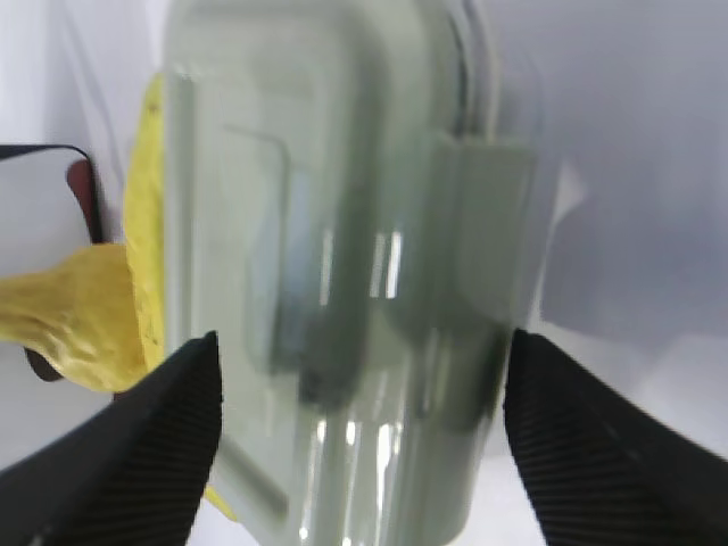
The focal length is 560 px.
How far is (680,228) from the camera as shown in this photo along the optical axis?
0.376 feet

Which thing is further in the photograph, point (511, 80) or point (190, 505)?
point (511, 80)

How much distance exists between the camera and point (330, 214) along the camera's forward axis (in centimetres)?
10.2

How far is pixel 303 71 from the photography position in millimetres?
104

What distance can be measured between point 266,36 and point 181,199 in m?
0.054

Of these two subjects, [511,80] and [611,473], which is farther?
[511,80]

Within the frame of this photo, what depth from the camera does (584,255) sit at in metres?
0.130

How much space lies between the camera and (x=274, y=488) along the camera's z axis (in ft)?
0.433

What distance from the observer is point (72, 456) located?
0.074 meters

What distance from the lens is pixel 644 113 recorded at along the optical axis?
4.61 inches

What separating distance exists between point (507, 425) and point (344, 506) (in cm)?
3.8

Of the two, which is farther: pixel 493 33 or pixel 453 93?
pixel 493 33

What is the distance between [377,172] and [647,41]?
65 mm

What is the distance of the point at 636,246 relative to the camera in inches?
4.79

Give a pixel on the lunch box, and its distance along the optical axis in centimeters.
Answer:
(340, 284), 10.4 centimeters

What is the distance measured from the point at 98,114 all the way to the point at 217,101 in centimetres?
26.7

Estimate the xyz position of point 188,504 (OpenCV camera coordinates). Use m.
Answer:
(-0.032, 0.045, 0.101)

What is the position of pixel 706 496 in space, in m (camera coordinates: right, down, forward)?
(0.039, 0.028, 0.064)
